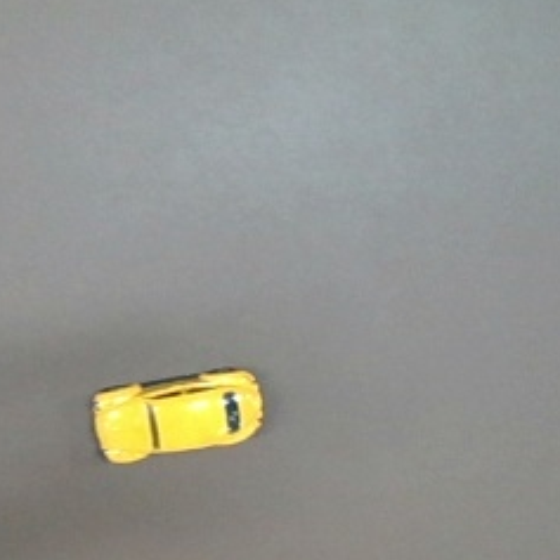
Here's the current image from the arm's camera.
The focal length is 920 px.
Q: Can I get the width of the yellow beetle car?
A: 4.5 cm
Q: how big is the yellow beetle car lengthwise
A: 10.8 cm
